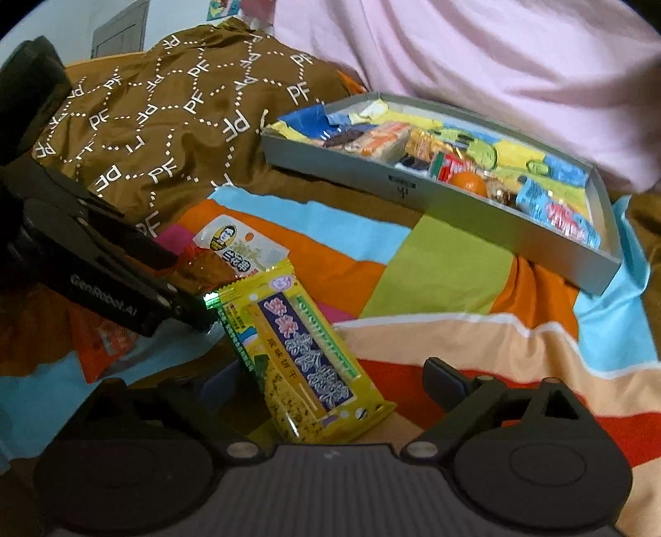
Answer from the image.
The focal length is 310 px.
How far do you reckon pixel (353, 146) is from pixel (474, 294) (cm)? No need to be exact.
17
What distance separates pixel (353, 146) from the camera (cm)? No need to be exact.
25
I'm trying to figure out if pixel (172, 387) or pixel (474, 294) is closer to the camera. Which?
pixel (172, 387)
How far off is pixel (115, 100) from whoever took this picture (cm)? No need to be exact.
29
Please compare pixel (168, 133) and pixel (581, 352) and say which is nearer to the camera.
pixel (581, 352)
